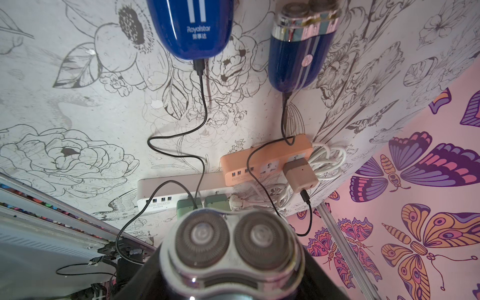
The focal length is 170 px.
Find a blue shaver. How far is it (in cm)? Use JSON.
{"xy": [305, 24], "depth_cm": 12.8}
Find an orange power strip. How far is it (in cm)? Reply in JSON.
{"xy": [277, 153], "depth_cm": 27.9}
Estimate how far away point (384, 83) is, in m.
0.264
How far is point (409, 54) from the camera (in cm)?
23.2
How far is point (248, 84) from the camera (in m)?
0.193
